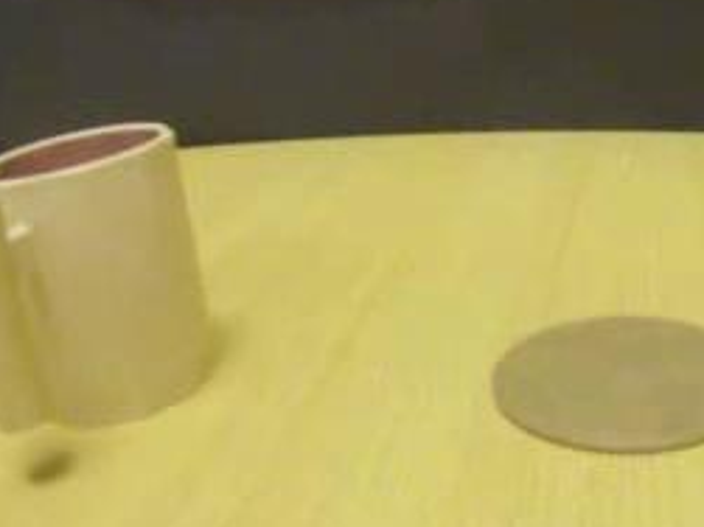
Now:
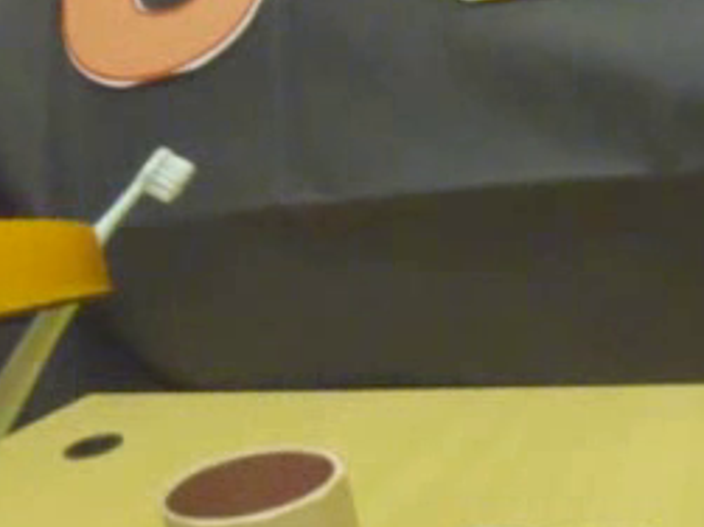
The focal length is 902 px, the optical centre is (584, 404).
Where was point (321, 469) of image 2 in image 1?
[146, 136]
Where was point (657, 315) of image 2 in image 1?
[505, 68]
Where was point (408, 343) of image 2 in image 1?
[244, 102]
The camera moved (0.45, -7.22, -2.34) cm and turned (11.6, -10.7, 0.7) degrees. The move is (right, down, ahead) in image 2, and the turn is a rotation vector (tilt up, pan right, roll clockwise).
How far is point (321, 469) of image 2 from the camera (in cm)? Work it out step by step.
In image 1: (146, 136)
Lens distortion: too large to triangulate
Depth ≈ 35.5 cm
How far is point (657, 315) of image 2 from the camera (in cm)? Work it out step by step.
In image 1: (505, 68)
Lens distortion: too large to triangulate
Depth ≈ 69.1 cm
